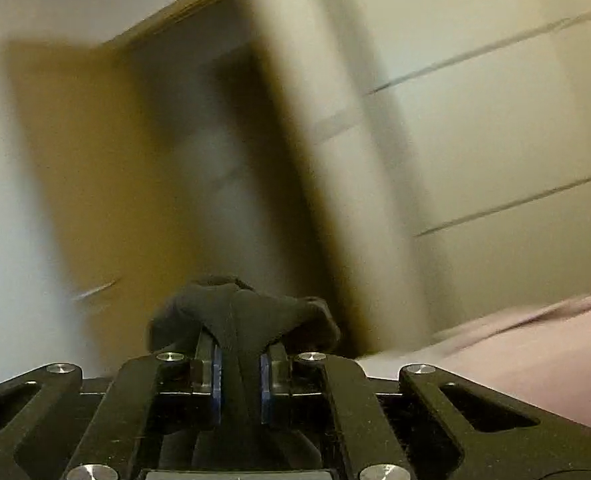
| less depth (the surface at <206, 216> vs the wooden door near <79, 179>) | The wooden door near <79, 179> |
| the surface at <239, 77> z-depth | 2.25 m |
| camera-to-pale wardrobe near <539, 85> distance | 1.78 m |
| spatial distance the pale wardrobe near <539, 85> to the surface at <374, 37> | 0.72 m |
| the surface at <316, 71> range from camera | 2.07 m |
